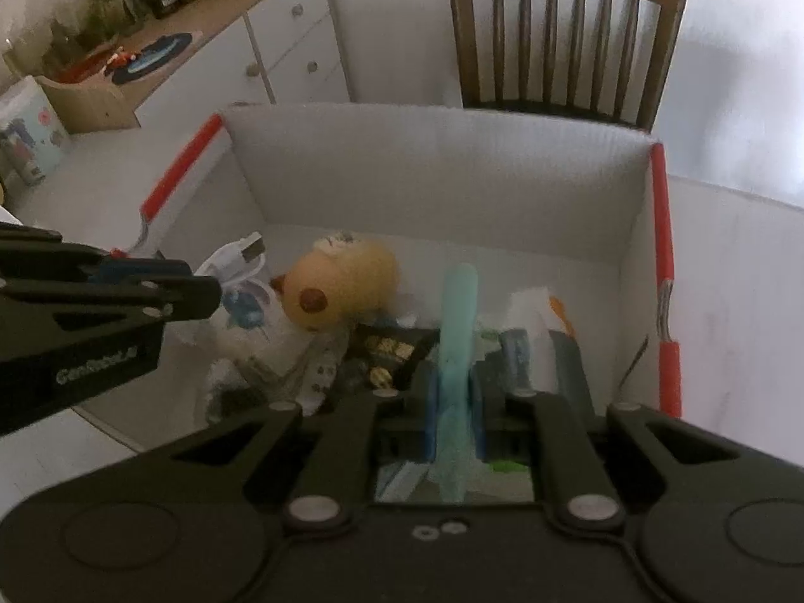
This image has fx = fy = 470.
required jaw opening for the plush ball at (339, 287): 0.047 m
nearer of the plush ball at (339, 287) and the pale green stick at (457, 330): The pale green stick
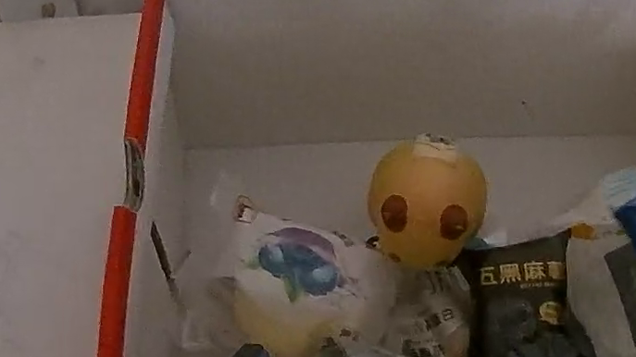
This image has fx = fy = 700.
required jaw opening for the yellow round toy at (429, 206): 0.046 m
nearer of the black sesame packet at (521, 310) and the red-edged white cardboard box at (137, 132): The red-edged white cardboard box
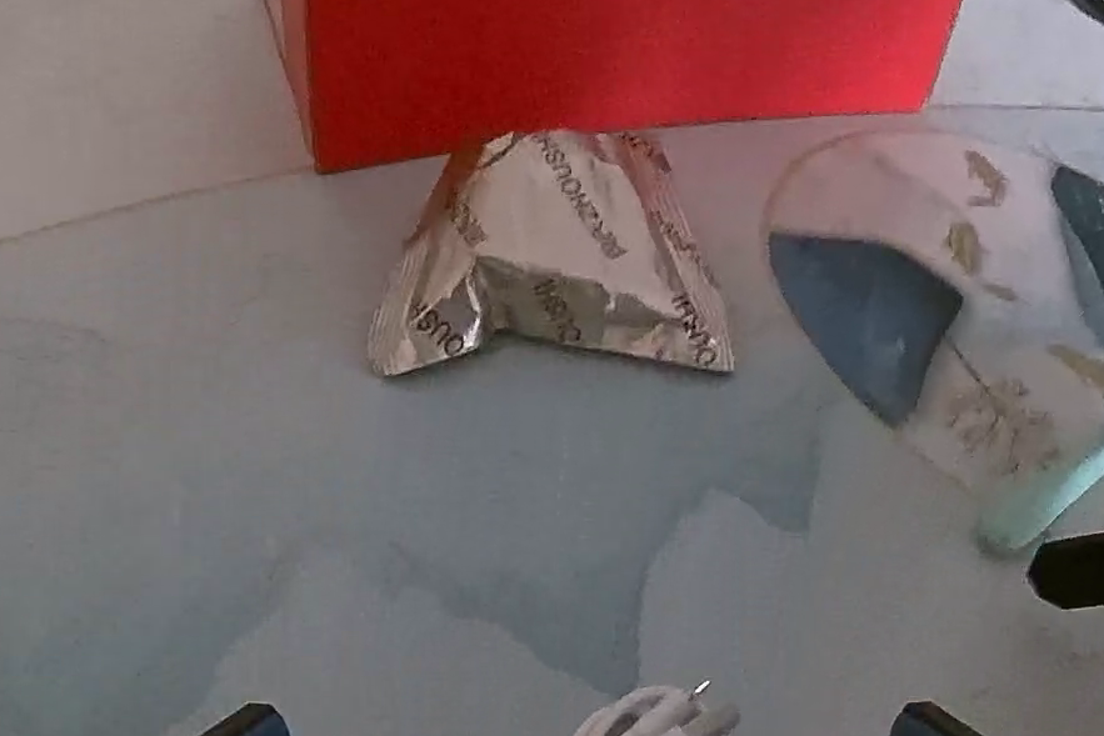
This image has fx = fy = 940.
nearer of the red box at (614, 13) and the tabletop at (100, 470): The tabletop
